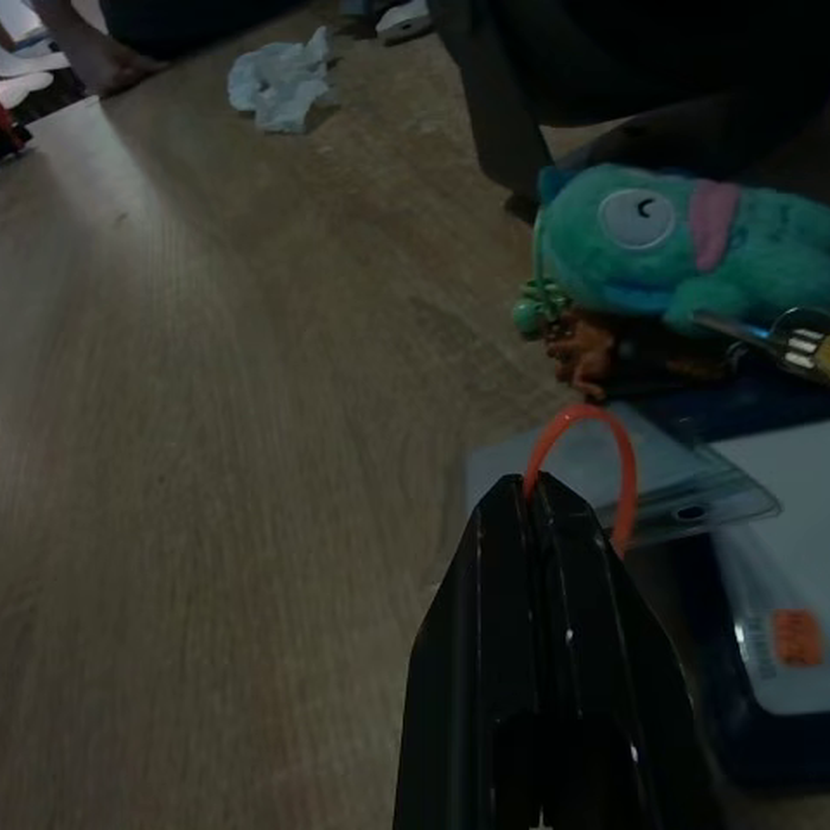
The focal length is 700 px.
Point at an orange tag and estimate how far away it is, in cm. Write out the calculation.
Position in the image: (796, 632)
Opposite edges: (798, 609), (798, 666)
Apparent size = 666 - 609 = 57 px
Physical size ≈ 1.1 cm
Depth = focal length * physical size / apparent size = 700 * 1.1 / 57 = 13.5 cm
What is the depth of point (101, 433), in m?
0.296
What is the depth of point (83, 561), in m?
0.239
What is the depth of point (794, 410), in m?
0.175
